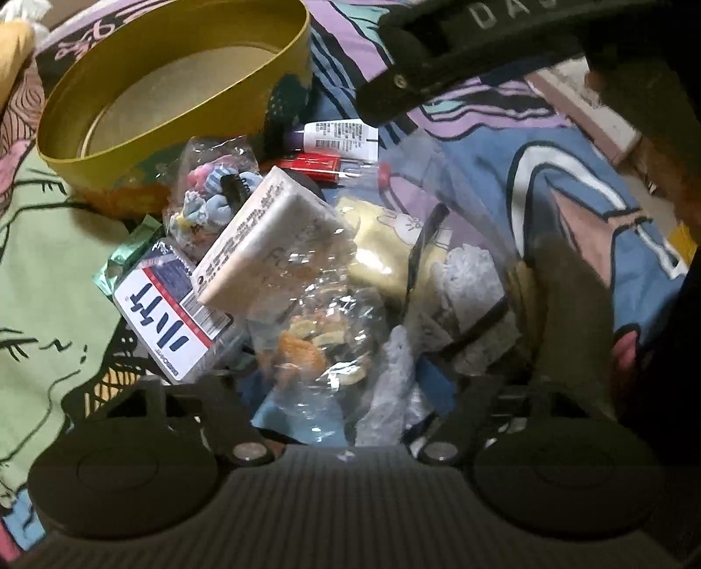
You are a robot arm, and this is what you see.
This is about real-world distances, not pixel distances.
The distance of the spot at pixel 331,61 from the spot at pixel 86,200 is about 26.8 cm.
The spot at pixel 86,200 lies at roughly 20.5 cm from the camera.
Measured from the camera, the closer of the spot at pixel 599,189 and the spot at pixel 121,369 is the spot at pixel 121,369.
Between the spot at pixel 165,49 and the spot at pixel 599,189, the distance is 50.5 cm.
